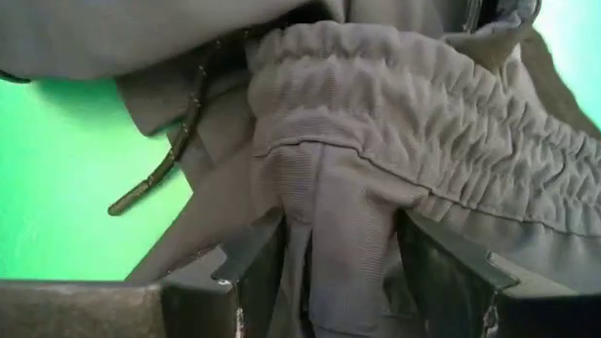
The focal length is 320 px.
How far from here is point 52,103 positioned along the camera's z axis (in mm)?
150

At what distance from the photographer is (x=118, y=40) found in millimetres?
112

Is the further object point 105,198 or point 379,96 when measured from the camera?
point 105,198

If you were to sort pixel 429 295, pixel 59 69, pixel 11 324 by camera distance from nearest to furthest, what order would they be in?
pixel 11 324 → pixel 429 295 → pixel 59 69

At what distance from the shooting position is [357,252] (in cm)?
9.6

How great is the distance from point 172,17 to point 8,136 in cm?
10.5

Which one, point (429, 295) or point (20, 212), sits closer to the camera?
point (429, 295)

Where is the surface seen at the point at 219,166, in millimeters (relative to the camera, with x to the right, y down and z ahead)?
(-37, -1, 143)

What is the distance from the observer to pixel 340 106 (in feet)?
0.329

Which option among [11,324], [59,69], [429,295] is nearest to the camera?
[11,324]

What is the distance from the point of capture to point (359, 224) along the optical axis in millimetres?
96

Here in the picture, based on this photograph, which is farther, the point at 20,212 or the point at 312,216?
the point at 20,212

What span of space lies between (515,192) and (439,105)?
6.4 cm

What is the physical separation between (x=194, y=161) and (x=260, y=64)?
61mm

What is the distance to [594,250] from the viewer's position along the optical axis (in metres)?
0.157

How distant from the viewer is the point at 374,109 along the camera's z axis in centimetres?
10.0

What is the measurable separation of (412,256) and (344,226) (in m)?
0.021

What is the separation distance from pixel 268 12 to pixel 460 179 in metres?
0.096

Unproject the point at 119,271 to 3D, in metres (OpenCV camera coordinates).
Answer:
(-0.082, 0.047, 0.144)

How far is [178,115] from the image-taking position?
0.492 ft

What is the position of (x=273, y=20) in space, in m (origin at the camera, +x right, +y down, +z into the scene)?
(-0.010, -0.055, 0.117)

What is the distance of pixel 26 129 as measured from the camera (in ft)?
0.482

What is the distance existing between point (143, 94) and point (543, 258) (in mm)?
205
